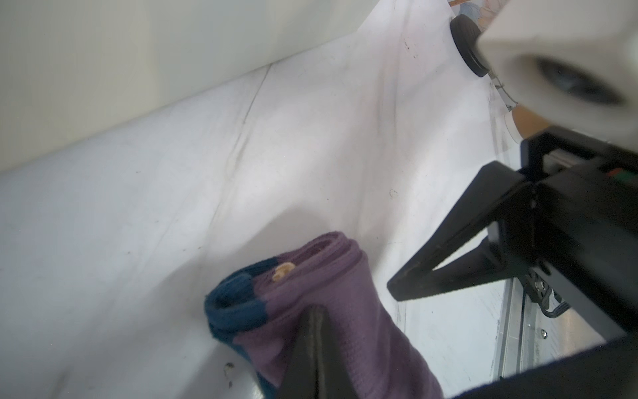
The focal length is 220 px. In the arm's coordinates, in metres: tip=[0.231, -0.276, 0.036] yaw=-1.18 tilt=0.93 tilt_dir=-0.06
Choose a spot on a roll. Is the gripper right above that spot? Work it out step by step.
Roll: at (310, 276)
Going straight down, the gripper lands at: (284, 314)
Error right in the picture ~ -0.004 m
Error up in the picture ~ 0.018 m
Picture right, in the arm's axes = (cos(yaw), sin(yaw)) = (cos(-1.18), sin(-1.18)) = (0.381, -0.925)
Picture up, in the arm's axes = (-sin(yaw), cos(yaw)) = (0.925, 0.381)
Move = error right * picture right + error up * picture up = -0.004 * (0.381, -0.925) + 0.018 * (0.925, 0.381) = (0.015, 0.011) m
New position = tip + move = (0.231, -0.276) + (0.015, 0.011) = (0.246, -0.265) m
Length of the move = sqrt(0.015**2 + 0.011**2) = 0.019 m
Lined up (within 0.02 m)? 0.019 < 0.02, so yes
